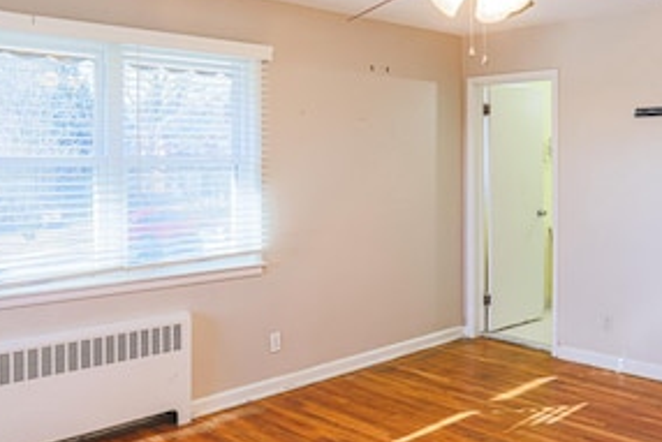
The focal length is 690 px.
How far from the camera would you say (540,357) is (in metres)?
5.07

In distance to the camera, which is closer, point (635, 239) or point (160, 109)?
point (160, 109)

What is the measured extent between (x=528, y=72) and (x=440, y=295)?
184 centimetres

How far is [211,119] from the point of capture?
404cm

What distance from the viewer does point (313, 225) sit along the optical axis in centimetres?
455

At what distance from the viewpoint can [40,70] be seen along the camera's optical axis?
342 centimetres

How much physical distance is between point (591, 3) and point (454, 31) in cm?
124

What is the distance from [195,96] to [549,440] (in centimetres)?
267

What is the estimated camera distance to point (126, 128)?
3.70 meters

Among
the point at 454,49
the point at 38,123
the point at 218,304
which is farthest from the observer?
the point at 454,49

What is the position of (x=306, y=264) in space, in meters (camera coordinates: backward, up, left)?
(-4.54, -0.27, 0.14)

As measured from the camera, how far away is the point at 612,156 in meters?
4.62

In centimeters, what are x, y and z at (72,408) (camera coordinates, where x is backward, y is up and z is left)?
(-355, -90, 125)

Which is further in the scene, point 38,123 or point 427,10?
point 427,10

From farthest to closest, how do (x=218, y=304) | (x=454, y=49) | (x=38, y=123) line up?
(x=454, y=49) > (x=218, y=304) > (x=38, y=123)

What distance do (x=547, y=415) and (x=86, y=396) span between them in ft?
8.11

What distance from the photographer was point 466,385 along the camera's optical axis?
14.8 ft

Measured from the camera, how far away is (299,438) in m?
3.73

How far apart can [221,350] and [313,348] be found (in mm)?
715

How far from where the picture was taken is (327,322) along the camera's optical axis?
470 cm

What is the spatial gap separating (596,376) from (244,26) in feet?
10.6

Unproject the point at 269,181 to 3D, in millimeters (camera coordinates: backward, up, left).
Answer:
(-4271, 253, 364)
